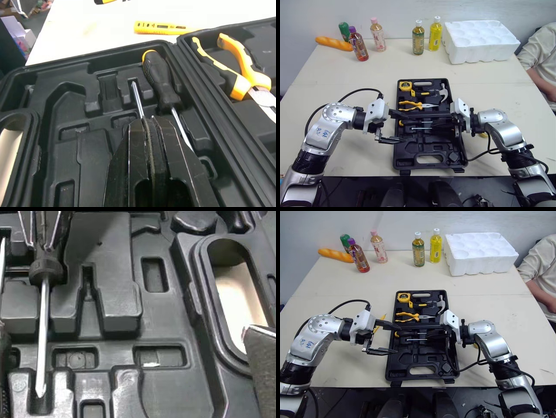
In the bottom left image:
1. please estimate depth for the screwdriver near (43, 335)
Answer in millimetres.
approximately 165 mm
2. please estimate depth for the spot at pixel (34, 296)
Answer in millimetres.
approximately 182 mm
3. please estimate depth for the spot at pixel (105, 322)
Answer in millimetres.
approximately 180 mm
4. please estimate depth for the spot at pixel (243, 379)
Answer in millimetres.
approximately 170 mm
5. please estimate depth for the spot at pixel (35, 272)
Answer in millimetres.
approximately 175 mm
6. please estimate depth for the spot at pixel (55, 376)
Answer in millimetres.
approximately 157 mm
